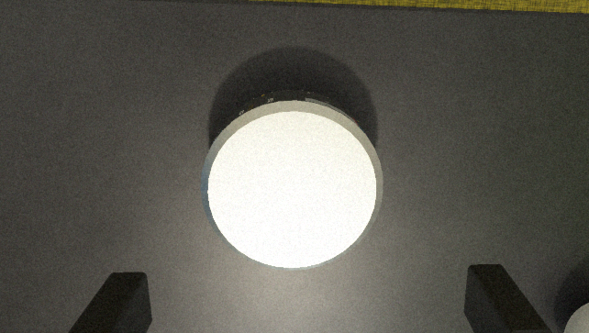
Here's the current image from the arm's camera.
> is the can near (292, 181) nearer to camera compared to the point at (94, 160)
Yes.
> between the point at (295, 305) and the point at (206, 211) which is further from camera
The point at (295, 305).
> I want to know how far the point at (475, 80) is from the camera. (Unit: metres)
Roughly 0.239 m.
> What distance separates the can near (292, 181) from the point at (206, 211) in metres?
Roughly 0.043 m.
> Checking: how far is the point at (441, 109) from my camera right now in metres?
Roughly 0.244 m.
